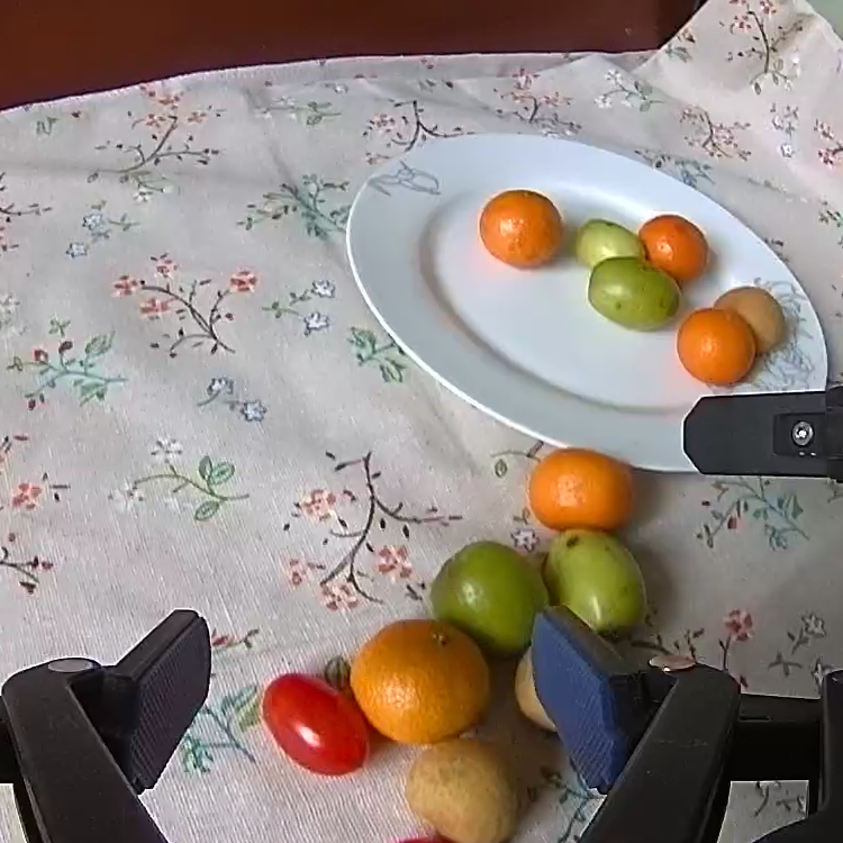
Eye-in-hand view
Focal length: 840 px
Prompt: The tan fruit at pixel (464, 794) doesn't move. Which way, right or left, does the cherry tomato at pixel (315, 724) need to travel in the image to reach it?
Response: right

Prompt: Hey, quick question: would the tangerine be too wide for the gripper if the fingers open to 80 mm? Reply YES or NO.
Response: NO

